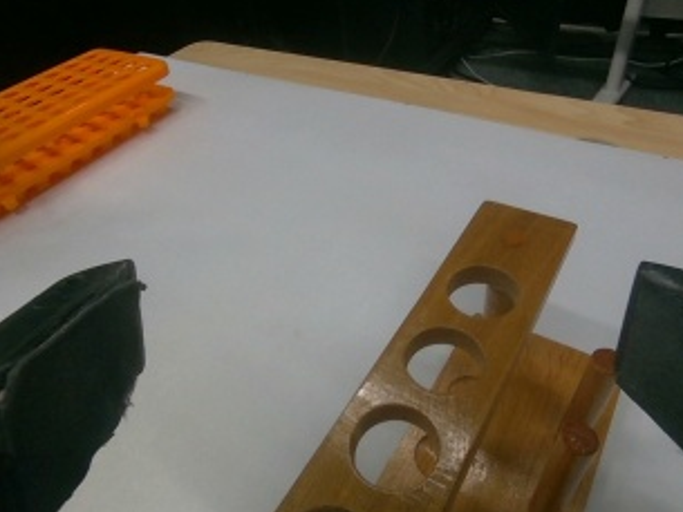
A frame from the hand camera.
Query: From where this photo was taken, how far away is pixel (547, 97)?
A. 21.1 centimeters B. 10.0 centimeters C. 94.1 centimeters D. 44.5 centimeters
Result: D
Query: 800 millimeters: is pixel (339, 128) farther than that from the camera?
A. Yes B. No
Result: B
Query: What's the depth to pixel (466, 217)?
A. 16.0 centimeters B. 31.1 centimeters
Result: B
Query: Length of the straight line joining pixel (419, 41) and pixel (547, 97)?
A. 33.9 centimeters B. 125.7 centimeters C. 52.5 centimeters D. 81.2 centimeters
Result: B
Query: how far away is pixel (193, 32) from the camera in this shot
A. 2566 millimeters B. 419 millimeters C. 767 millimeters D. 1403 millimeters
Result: D
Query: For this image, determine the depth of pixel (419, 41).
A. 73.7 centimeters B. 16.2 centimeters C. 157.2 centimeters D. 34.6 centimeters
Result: C
